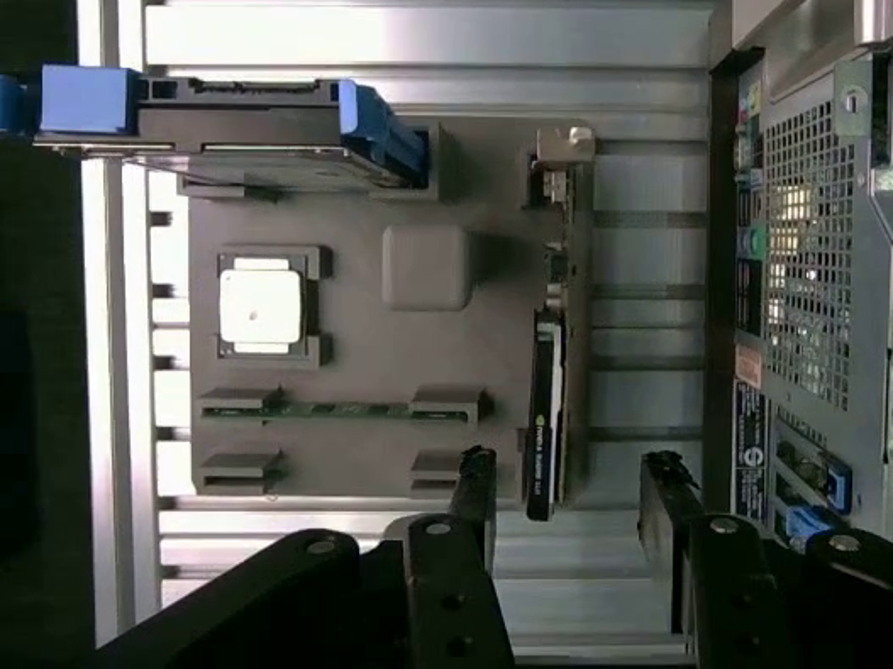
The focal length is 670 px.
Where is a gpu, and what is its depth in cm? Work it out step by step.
Location: (546, 402)
Opposite edges: (537, 520), (553, 313)
Size in the image = √((553 − 537)² + (520 − 313)²) = 208 px
Physical size ≈ 9.3 cm
Depth = focal length × physical size ÷ size in the image = 670 × 9.3 ÷ 208 = 30.0 cm
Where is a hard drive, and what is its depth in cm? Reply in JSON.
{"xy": [238, 127], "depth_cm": 20.8}
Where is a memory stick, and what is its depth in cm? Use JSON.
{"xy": [339, 409], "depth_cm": 35.0}
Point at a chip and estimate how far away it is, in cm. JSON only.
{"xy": [265, 305], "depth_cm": 34.4}
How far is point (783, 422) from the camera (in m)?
0.290
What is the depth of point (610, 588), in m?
0.375
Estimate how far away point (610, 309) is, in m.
0.369
